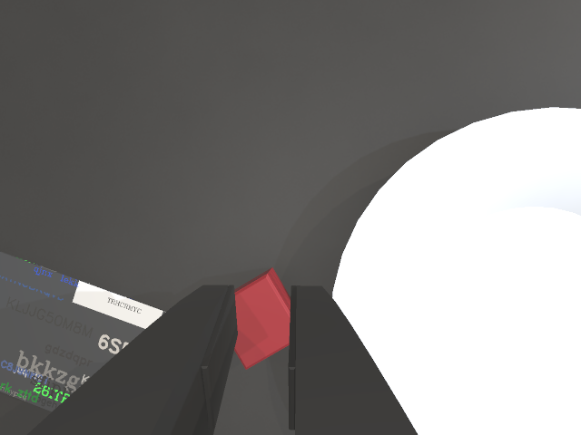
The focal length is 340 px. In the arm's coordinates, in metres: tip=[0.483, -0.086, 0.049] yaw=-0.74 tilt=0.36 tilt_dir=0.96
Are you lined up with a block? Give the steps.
Block: at (261, 318)
Spot straight below the gripper: (269, 299)
Error right in the picture ~ -0.002 m
Error up in the picture ~ -0.006 m
Picture right, in the arm's axes = (cos(yaw), sin(yaw)) = (cos(-0.74), sin(-0.74)) = (0.738, -0.674)
Picture up, in the arm's axes = (-sin(yaw), cos(yaw)) = (0.674, 0.738)
Move = error right * picture right + error up * picture up = -0.002 * (0.738, -0.674) + (-0.006) * (0.674, 0.738) = (-0.006, -0.003) m
Target = tip + move = (0.483, -0.086) + (-0.006, -0.003) = (0.477, -0.089) m
Length of the move = sqrt((-0.006)**2 + (-0.003)**2) = 0.007 m
Lined up (within 0.02 m)? 0.007 < 0.02, so yes
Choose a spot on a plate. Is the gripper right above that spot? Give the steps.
Plate: at (477, 278)
Spot straight below the gripper: (269, 299)
Error right in the picture ~ 0.074 m
Error up in the picture ~ 0.007 m
Picture right, in the arm's axes = (cos(yaw), sin(yaw)) = (cos(-0.74), sin(-0.74)) = (0.738, -0.674)
Picture up, in the arm's axes = (-sin(yaw), cos(yaw)) = (0.674, 0.738)
Move = error right * picture right + error up * picture up = 0.074 * (0.738, -0.674) + 0.007 * (0.674, 0.738) = (0.059, -0.045) m
Target = tip + move = (0.483, -0.086) + (0.059, -0.045) = (0.542, -0.131) m
Length of the move = sqrt(0.059**2 + (-0.045)**2) = 0.074 m
Lined up (within 0.02 m)? 0.074 >= 0.02, so no
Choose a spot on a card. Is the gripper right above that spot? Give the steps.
Card: at (59, 331)
Spot straight below the gripper: (269, 299)
Error right in the picture ~ -0.086 m
Error up in the picture ~ -0.018 m
Picture right, in the arm's axes = (cos(yaw), sin(yaw)) = (cos(-0.74), sin(-0.74)) = (0.738, -0.674)
Picture up, in the arm's axes = (-sin(yaw), cos(yaw)) = (0.674, 0.738)
Move = error right * picture right + error up * picture up = -0.086 * (0.738, -0.674) + (-0.018) * (0.674, 0.738) = (-0.076, 0.045) m
Target = tip + move = (0.483, -0.086) + (-0.076, 0.045) = (0.407, -0.041) m
Length of the move = sqrt((-0.076)**2 + 0.045**2) = 0.088 m
Lined up (within 0.02 m)? 0.088 >= 0.02, so no
